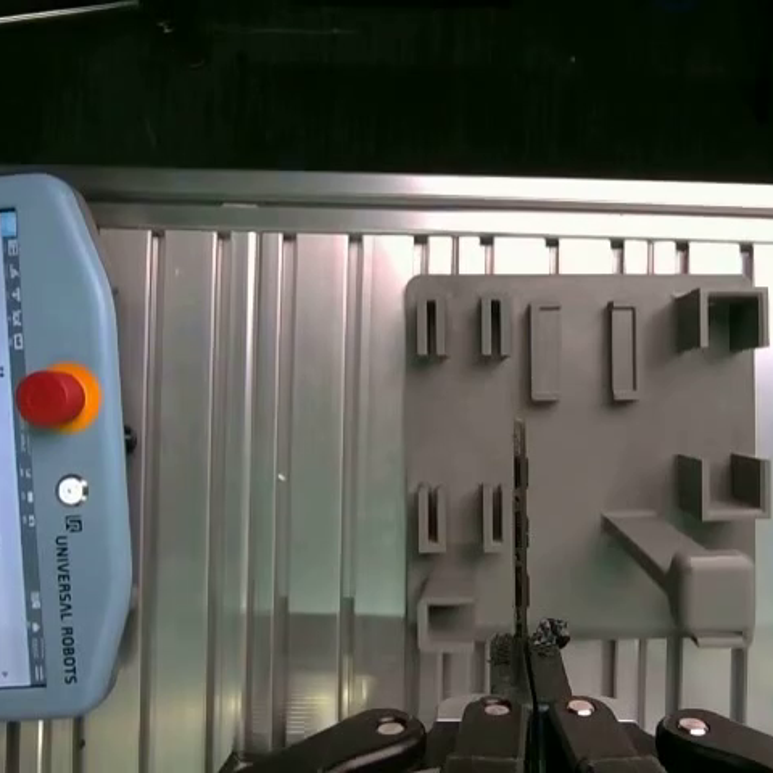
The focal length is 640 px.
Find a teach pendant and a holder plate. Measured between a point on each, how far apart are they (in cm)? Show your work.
Teach pendant: pixel (44, 485), depth ≈ 33.8 cm
Holder plate: pixel (583, 469), depth ≈ 37.7 cm
Gap in the image plane ≈ 29.4 cm
Depth gap = 37.7 - 33.8 = 3.9 cm
Distance = √(gap in the image plane² + depth gap²) = √(29.4² + 3.9²) = 29.7 cm
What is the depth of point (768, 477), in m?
0.34
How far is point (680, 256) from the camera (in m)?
0.39
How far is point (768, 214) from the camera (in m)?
0.39
